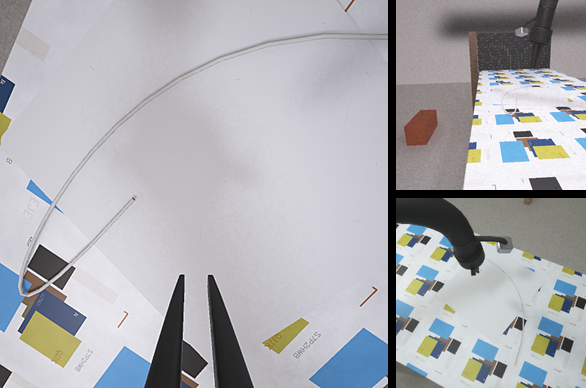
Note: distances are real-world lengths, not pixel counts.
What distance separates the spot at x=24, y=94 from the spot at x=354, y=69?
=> 28.0 centimetres
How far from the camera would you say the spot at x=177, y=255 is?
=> 26.7 centimetres
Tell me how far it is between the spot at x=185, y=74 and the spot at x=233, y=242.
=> 15.2 centimetres
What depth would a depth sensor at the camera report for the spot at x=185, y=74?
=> 22.6 centimetres
